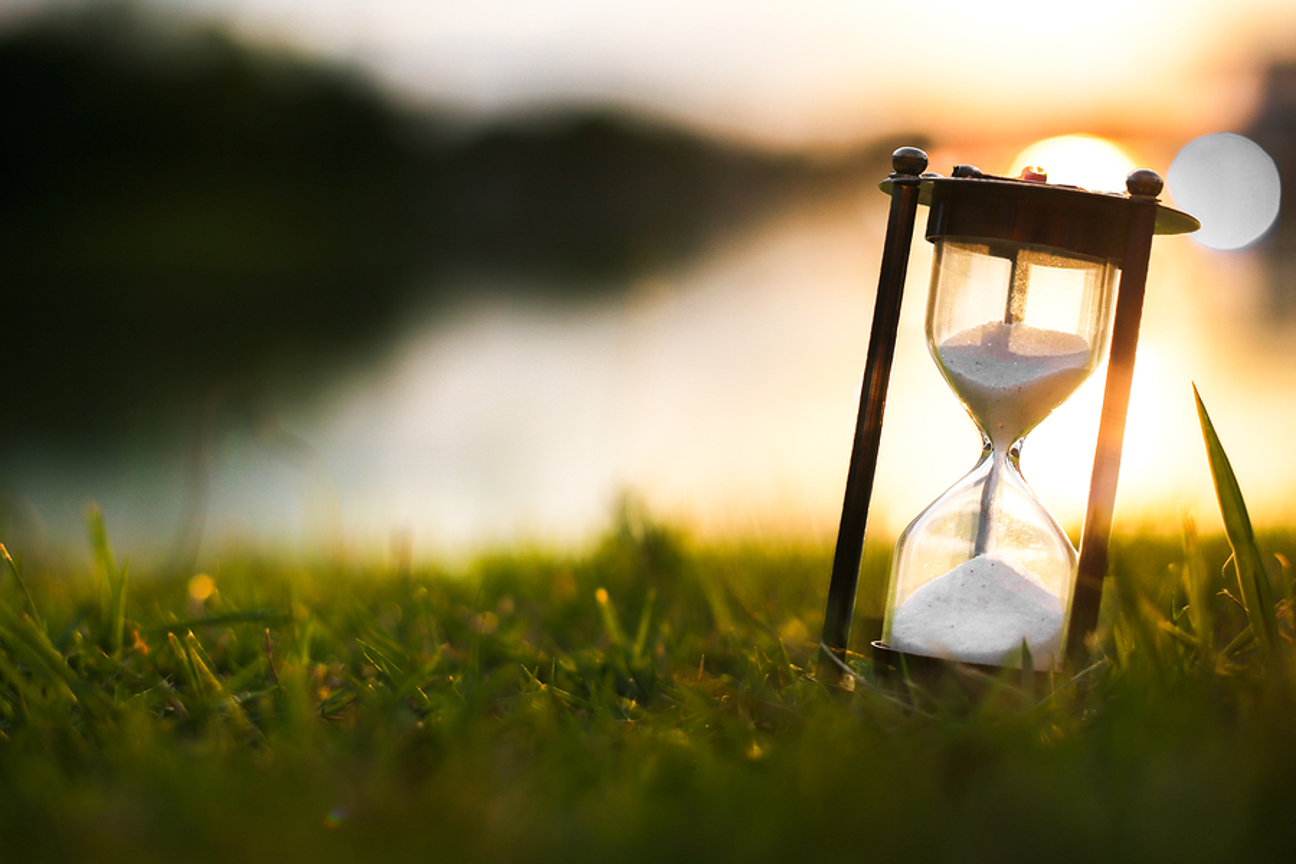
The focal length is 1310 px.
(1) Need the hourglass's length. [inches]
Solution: 3.7 in
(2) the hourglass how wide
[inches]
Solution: 2.0 in
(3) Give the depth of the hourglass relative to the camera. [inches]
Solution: 9.9 in
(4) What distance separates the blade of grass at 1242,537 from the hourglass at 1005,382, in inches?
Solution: 2.2 in
